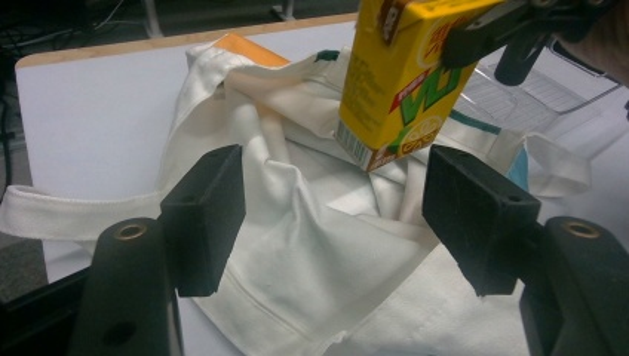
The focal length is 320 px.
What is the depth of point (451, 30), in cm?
15.3
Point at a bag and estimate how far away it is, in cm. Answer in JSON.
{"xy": [343, 284], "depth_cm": 19.6}
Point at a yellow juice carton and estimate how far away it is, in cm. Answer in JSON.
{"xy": [402, 91], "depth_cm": 16.9}
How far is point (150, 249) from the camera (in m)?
0.065
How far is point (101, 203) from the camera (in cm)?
17.2
